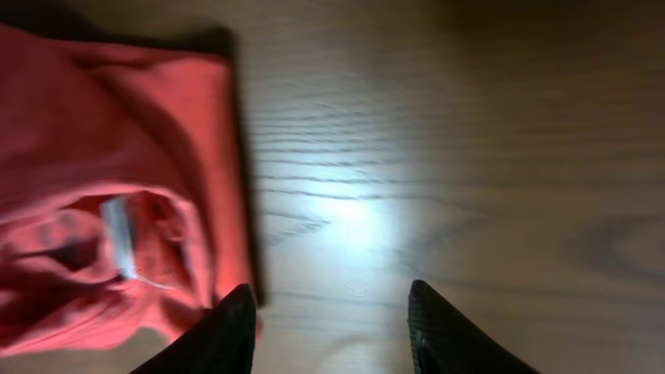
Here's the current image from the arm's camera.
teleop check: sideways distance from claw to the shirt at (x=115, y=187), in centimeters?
9.3 cm to the left, more or less.
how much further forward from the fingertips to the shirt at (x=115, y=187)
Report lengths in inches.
It's 2.3 in.
